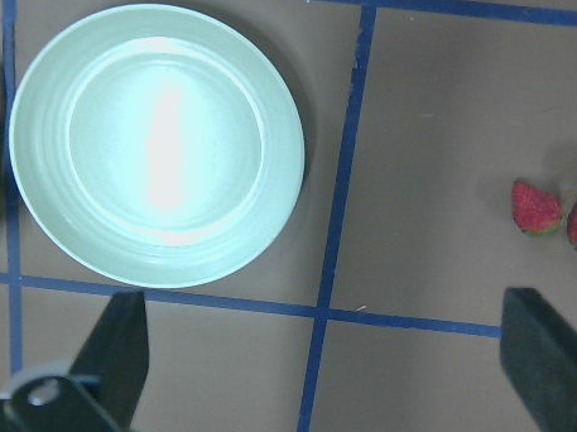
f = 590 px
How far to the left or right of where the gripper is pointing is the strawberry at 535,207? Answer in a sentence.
Centering the tool tip on the strawberry at 535,207 calls for a sideways translation of 6.1 in to the right.
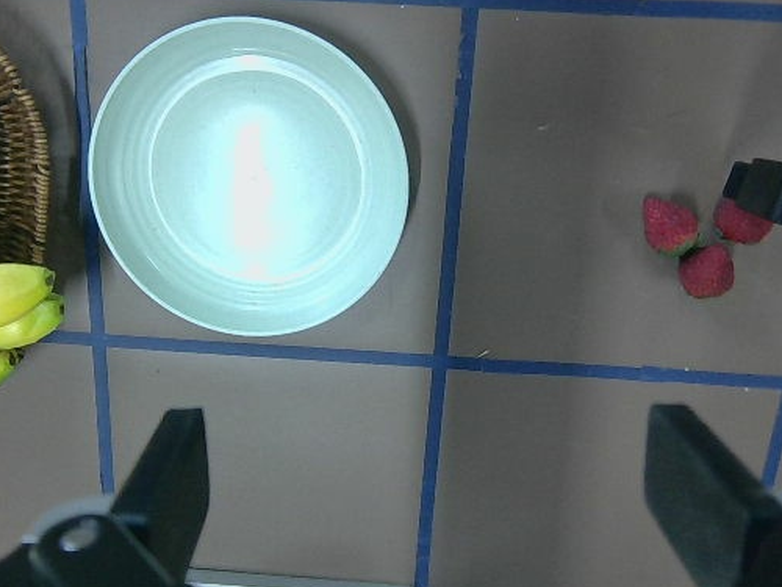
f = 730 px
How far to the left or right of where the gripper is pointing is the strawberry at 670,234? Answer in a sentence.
Centering the tool tip on the strawberry at 670,234 calls for a sideways translation of 6.4 in to the right.
